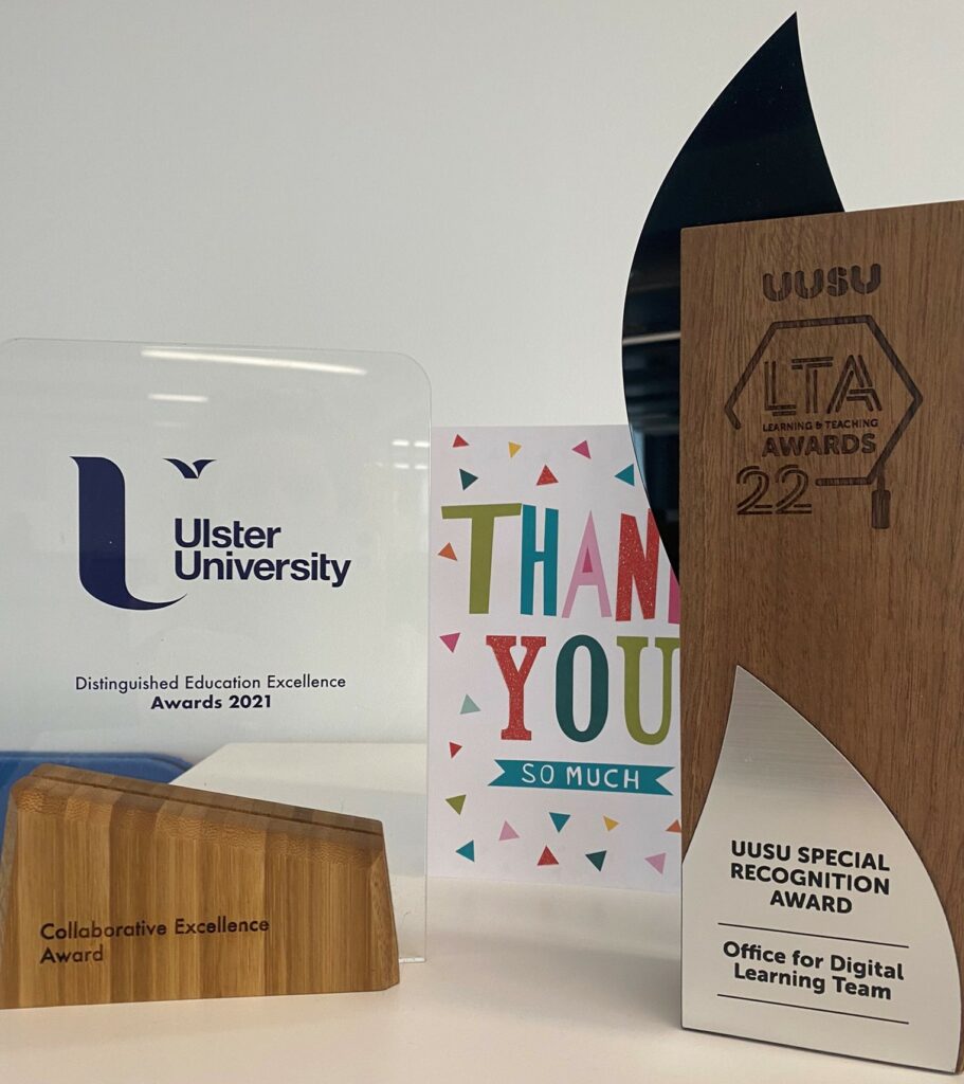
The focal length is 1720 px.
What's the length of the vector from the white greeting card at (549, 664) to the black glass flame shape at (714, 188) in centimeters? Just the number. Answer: 17.6
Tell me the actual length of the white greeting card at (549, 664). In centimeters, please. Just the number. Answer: 16.2
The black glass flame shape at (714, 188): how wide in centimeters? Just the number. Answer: 6.5
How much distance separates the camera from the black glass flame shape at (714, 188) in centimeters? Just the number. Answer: 59.8
